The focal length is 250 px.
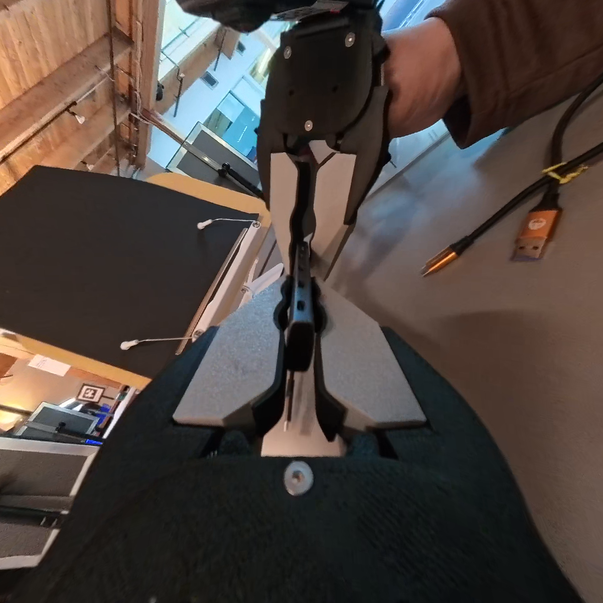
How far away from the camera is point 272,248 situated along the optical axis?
62.6 cm

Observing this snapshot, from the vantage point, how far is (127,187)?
43.3 centimetres

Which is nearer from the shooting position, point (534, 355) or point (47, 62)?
point (534, 355)

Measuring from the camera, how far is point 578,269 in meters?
0.123

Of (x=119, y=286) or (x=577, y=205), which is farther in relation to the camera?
(x=119, y=286)

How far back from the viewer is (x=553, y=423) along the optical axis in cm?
10.4

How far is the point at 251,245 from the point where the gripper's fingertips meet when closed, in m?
0.249

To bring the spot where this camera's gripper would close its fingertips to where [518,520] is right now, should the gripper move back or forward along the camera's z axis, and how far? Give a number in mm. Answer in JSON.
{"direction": "back", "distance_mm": 105}

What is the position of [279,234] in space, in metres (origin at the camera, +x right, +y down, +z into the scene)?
(-0.017, -0.052, 0.195)

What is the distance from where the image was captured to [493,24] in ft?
0.501

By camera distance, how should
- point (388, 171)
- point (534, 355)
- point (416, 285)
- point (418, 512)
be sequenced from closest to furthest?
point (418, 512) < point (534, 355) < point (416, 285) < point (388, 171)

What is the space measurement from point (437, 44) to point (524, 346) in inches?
7.44

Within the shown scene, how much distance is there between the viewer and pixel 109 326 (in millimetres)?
318

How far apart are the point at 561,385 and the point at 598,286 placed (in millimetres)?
48

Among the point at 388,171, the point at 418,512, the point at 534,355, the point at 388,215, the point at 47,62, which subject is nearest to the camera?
the point at 418,512

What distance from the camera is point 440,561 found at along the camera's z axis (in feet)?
0.132

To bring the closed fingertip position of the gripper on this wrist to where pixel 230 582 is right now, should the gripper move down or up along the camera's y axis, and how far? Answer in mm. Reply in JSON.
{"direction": "down", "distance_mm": 57}

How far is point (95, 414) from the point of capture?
279.2cm

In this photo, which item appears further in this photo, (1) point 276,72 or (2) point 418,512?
(1) point 276,72

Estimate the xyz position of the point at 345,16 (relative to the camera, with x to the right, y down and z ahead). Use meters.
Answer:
(0.023, -0.149, 0.132)

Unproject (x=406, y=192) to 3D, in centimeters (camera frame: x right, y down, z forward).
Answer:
(11.4, -11.8, 27.4)

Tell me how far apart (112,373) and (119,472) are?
30.8 cm

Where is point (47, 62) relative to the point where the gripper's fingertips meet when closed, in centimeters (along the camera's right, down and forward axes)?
(-323.4, -302.0, 306.7)

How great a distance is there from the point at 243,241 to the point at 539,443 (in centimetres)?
36.3

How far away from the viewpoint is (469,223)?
188 mm

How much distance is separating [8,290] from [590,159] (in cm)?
58.0

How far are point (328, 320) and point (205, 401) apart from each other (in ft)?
0.169
